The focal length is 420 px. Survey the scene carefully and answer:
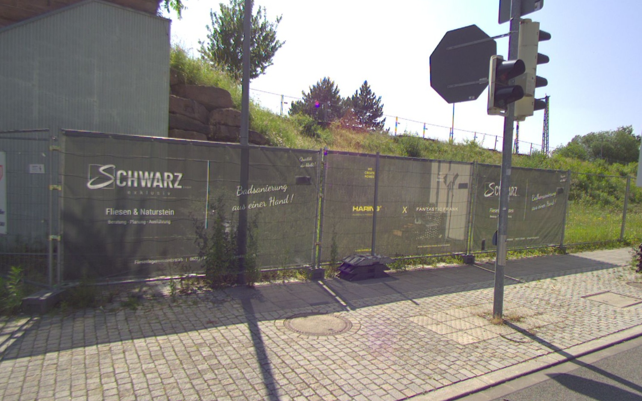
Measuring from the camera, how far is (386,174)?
7283 mm

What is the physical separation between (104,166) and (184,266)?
61.7 inches

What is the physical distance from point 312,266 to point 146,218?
8.41 ft

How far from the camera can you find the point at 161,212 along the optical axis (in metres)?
5.52

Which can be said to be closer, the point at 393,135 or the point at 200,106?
the point at 200,106

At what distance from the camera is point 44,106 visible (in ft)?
26.2

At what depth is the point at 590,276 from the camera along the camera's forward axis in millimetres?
7373

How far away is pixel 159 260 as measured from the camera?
5577 millimetres

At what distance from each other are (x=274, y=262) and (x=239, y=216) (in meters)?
0.90

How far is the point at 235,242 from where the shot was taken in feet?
20.0

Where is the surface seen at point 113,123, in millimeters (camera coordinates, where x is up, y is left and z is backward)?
(1494, 4189, -8715)

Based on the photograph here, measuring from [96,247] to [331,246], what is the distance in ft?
10.9

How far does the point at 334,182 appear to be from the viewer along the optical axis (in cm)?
680

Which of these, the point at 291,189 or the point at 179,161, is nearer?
the point at 179,161

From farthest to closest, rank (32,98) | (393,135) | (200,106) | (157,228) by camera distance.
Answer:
(393,135) → (200,106) → (32,98) → (157,228)

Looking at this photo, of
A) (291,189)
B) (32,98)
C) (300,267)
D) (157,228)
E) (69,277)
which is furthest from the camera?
(32,98)

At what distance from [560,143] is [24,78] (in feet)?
278

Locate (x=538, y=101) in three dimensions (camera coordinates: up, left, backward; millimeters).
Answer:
(1159, -2635, -5086)

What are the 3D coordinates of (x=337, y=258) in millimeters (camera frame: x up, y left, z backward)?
(-919, -272, -6944)

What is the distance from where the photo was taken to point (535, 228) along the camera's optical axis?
378 inches

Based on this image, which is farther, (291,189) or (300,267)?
(300,267)

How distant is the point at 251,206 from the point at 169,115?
499 cm

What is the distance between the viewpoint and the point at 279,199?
627 cm
